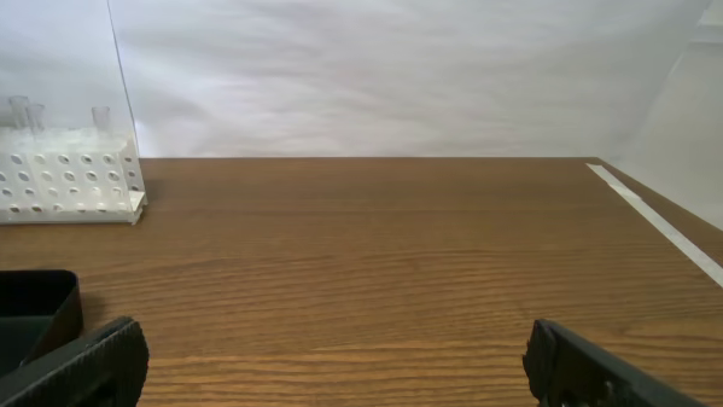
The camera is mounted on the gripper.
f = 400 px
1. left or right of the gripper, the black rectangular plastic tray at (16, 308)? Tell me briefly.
The black rectangular plastic tray? left.
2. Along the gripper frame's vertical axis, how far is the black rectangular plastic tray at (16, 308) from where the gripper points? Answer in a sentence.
Shift 140 mm down.
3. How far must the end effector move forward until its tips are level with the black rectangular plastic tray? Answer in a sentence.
That'd be 169 mm.
